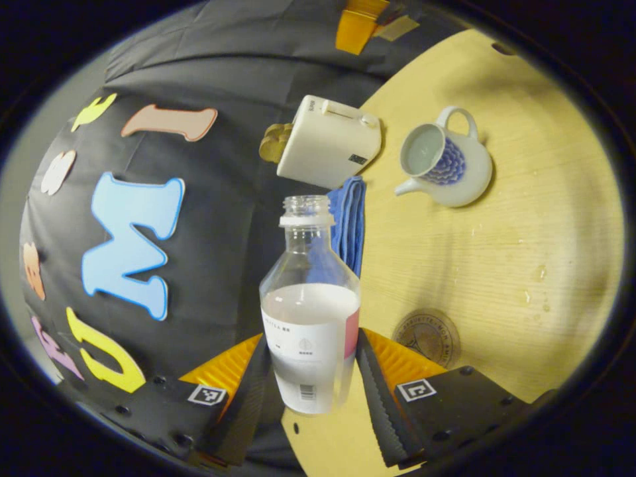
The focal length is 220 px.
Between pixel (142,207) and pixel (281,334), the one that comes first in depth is pixel (281,334).
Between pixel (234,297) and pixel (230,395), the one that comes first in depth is pixel (230,395).
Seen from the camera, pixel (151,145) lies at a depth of 37.4 centimeters.
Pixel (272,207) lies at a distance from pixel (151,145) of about 39.7 centimeters.
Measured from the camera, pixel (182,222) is 41.2 centimeters away.
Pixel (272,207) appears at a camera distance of 48.1 centimeters.
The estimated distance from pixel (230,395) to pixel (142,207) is 52.5 centimeters.
